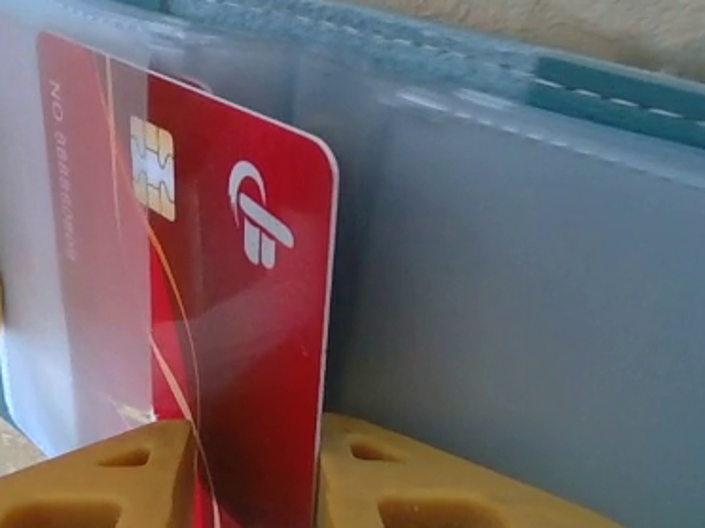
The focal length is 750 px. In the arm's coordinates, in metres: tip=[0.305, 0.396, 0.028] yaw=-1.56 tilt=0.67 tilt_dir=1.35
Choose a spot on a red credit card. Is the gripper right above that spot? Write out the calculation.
Red credit card: pixel (235, 281)
Going straight down, the gripper lands at: (253, 451)
Offset right in the picture ≈ 0.001 m
Offset up in the picture ≈ 0.026 m
Picture right, in the arm's axes = (cos(yaw), sin(yaw)) = (cos(-1.56), sin(-1.56)) = (0.011, -1.000)
Picture up, in the arm's axes = (-sin(yaw), cos(yaw)) = (1.000, 0.011)
Move = offset right * picture right + offset up * picture up = 0.001 * (0.011, -1.000) + 0.026 * (1.000, 0.011) = (0.026, -0.001) m
New position = tip + move = (0.305, 0.396) + (0.026, -0.001) = (0.331, 0.395) m
Distance to move = sqrt(0.026^2 + (-0.001)^2) = 0.026 m
Lined up (within 0.02 m)? 0.026 >= 0.02, so no
